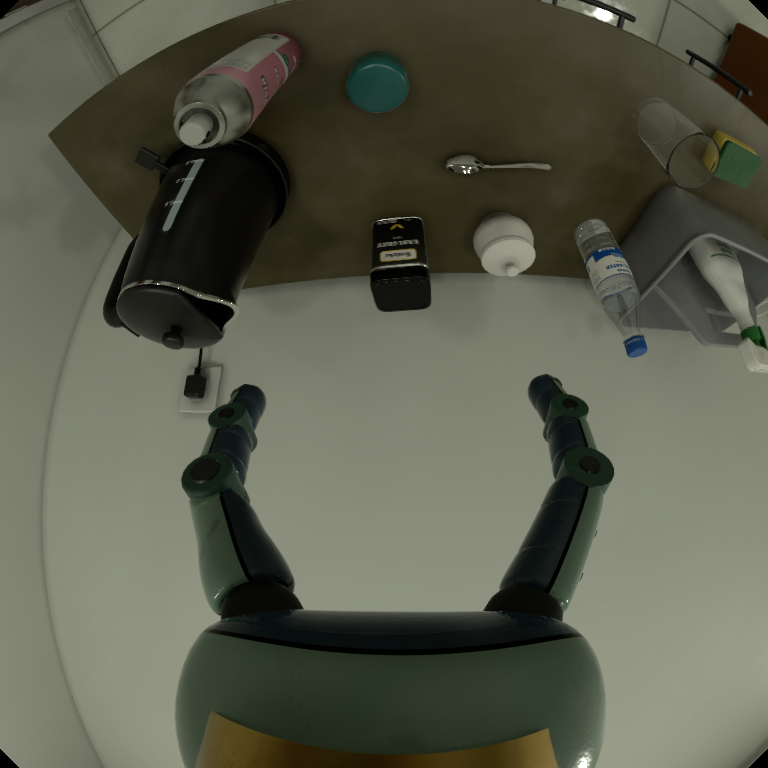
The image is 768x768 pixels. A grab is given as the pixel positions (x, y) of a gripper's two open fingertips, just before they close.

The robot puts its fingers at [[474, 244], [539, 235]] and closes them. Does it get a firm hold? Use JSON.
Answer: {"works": false, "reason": "slips"}

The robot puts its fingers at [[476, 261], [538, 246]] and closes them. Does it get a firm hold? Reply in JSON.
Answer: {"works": true}

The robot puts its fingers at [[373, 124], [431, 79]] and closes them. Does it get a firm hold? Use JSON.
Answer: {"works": false, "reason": "slips"}

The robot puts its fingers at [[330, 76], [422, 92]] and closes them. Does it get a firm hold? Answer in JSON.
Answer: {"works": true}

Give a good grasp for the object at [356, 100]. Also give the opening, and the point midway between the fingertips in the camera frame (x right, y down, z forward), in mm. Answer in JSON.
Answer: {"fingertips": [[336, 79], [417, 81]], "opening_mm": 76, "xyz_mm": [-6, -286, 202]}

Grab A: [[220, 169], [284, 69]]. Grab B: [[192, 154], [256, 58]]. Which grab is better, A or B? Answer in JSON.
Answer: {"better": "B", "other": "slips"}

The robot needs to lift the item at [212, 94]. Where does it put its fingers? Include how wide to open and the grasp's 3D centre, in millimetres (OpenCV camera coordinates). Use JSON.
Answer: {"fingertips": [[174, 73], [258, 141]], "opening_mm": 75, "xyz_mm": [-98, -163, 118]}

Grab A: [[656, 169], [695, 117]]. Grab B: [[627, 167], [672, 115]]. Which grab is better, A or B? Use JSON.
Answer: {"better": "A", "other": "finger_hits_object"}

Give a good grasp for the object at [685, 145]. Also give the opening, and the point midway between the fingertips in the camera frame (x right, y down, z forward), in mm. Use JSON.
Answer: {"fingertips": [[658, 170], [702, 123]], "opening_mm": 90, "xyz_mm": [322, -257, 166]}

